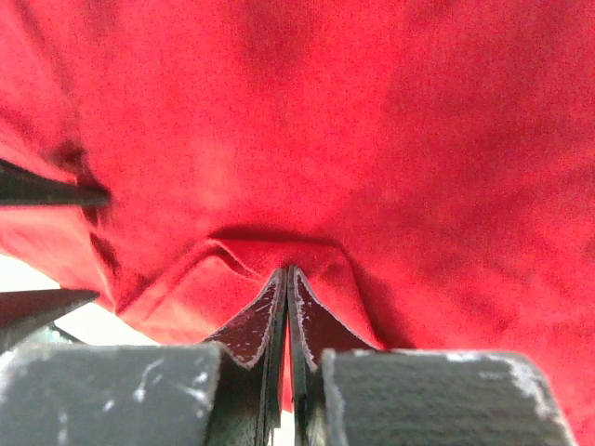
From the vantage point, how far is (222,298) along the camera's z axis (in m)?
0.17

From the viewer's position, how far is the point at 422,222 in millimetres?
120

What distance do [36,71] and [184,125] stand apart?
0.282 ft

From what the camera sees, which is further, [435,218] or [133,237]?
[133,237]

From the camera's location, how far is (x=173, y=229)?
0.18 meters

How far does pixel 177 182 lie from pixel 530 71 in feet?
0.43

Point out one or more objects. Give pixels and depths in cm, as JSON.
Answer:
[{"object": "maroon cloth", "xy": [372, 121], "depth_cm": 11.0}]

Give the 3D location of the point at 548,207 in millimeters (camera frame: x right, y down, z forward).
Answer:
(70, -5, 100)

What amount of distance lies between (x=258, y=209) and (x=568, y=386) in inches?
5.13

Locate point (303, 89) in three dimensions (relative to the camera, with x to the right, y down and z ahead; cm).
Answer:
(0.2, -4.3, 11.4)

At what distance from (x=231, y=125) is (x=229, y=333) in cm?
7.9

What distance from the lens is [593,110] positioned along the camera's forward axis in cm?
8.5

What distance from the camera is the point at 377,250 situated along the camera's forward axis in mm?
133

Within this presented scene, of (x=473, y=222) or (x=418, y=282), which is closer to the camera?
(x=473, y=222)

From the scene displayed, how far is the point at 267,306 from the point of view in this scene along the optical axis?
100mm

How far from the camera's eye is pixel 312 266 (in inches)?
5.56

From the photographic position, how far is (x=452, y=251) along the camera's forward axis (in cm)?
12.0

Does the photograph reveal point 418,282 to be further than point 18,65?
No
